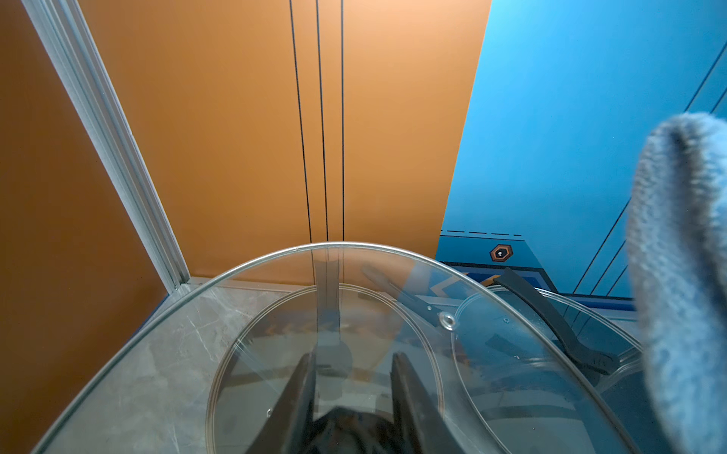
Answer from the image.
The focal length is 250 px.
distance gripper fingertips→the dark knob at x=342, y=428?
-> 0.020 m.
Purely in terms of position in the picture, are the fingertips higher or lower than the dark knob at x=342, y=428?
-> Higher.
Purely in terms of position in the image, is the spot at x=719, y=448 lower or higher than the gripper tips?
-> Lower.
